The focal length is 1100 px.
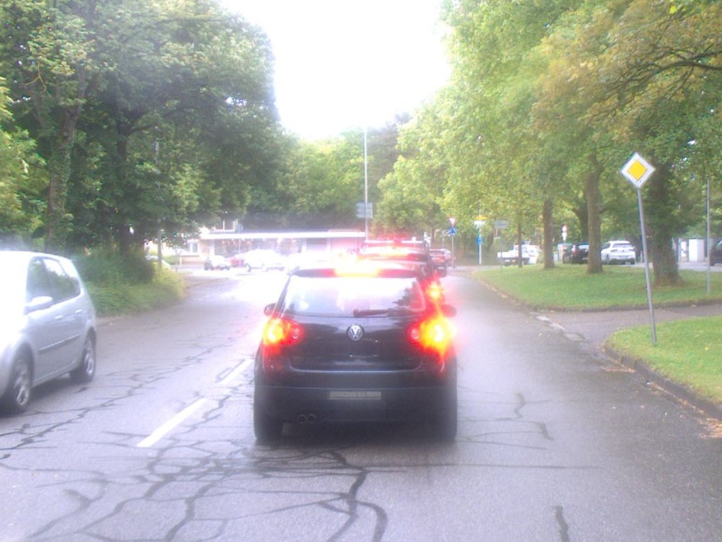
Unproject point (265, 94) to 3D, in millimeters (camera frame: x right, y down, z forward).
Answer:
(-3108, -5486, 36195)

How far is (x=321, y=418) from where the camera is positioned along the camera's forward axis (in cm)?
886

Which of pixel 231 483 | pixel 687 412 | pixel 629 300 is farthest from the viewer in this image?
pixel 629 300

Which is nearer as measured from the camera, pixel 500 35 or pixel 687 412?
pixel 687 412

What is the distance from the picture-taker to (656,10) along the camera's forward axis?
52.4 feet

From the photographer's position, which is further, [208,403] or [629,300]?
[629,300]

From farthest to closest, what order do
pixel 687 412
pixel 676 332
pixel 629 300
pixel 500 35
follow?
pixel 500 35, pixel 629 300, pixel 676 332, pixel 687 412

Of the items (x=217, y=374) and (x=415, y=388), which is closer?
(x=415, y=388)

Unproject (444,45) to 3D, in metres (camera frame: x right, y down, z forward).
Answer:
(3.78, -9.68, 49.50)

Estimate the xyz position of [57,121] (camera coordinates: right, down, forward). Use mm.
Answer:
(-9051, -4240, 33546)

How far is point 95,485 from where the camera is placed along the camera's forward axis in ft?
24.8

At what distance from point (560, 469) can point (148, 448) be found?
3351 millimetres

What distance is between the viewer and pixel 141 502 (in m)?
7.04

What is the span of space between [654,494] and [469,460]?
5.54 ft

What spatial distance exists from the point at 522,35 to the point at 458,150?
15.3 meters

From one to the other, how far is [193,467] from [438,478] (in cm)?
184

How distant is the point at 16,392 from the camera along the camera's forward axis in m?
11.6

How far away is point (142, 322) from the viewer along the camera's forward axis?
90.5 feet

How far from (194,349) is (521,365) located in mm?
5706

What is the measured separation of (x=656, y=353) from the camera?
1567 cm

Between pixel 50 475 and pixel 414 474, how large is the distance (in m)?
2.61

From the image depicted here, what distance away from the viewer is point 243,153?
41526 mm

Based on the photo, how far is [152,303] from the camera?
3277cm
